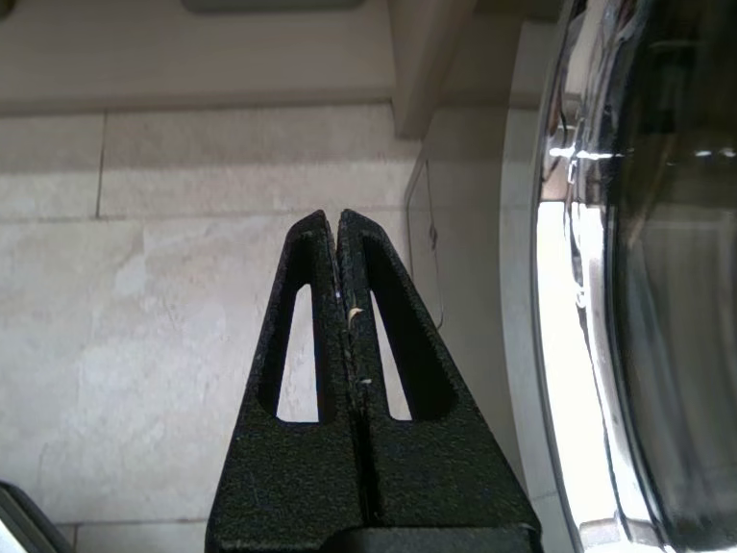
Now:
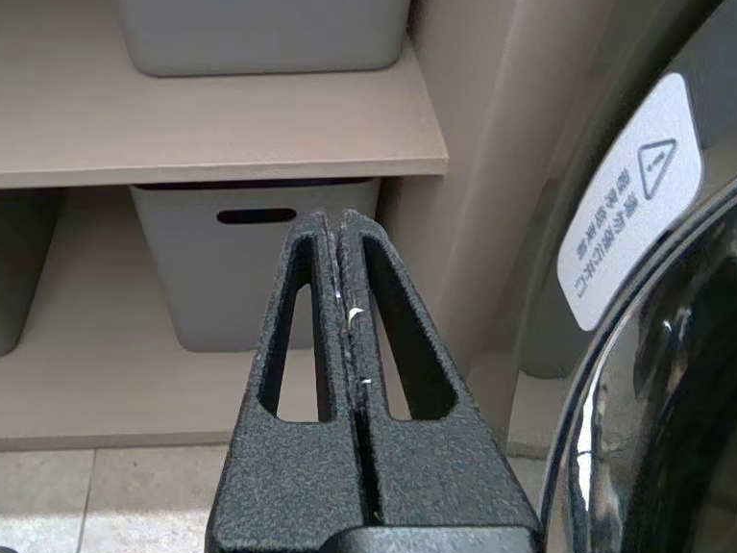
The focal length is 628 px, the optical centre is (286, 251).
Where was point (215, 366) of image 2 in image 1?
[221, 29]
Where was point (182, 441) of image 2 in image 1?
[191, 104]
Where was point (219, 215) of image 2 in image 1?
out of view
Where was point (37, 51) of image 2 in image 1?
out of view
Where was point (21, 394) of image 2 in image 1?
[24, 59]
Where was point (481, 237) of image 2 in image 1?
out of view
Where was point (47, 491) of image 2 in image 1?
[63, 151]
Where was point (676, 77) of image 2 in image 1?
out of view
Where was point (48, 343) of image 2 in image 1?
[44, 8]
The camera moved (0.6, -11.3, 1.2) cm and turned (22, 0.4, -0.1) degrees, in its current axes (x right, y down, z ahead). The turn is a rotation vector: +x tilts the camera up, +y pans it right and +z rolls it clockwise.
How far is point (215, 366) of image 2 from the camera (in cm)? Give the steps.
Same point in image 1: (221, 29)
Lens distortion: small
Corrected for the turn = (221, 29) rotated by (-22, -0.4, 0.1) degrees = (220, 279)
Parallax in y = 279 − 366 = -87 px
Pixels from centre = 279 − 251 = 28 px
Depth = (focal length × move down − pixels from centre × move ahead) ÷ parallax = (628 × (-11.3) − 28 × 1.2) ÷ (-87) = (-7096.4 − 33.6) ÷ (-87) = -7130 ÷ (-87) = 82.0 cm
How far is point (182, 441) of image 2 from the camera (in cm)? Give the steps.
Same point in image 1: (191, 104)
Lens distortion: small
Corrected for the turn = (191, 104) rotated by (-22, -0.4, 0.1) degrees = (188, 348)
Parallax in y = 348 − 441 = -93 px
Pixels from centre = 348 − 251 = 97 px
Depth = (focal length × move down − pixels from centre × move ahead) ÷ parallax = (628 × (-11.3) − 97 × 1.2) ÷ (-93) = (-7096.4 − 116.4) ÷ (-93) = -7212.8 ÷ (-93) = 77.6 cm
